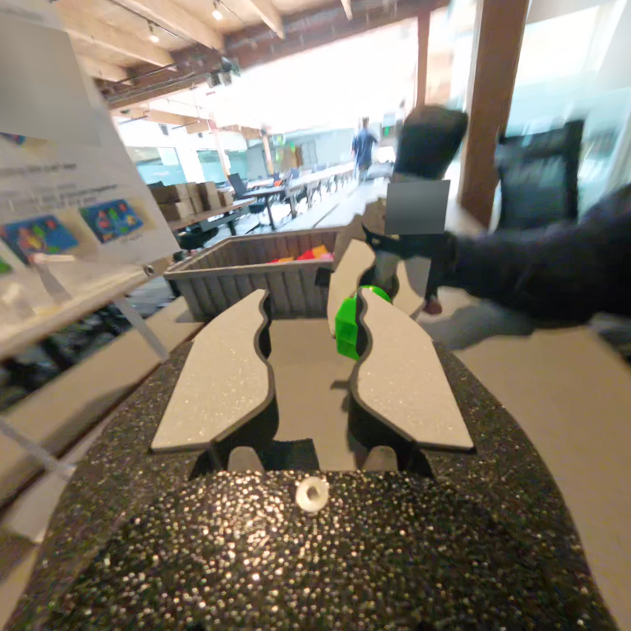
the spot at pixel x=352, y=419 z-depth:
8 centimeters.
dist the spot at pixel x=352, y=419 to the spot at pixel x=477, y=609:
4 centimeters.
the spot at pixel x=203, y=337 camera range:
9 centimeters.
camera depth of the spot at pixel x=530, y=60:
302 centimeters.
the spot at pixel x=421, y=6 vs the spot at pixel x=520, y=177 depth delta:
331 centimeters.
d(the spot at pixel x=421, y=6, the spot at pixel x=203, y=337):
683 centimeters.
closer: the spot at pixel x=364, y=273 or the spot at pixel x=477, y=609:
The spot at pixel x=477, y=609.
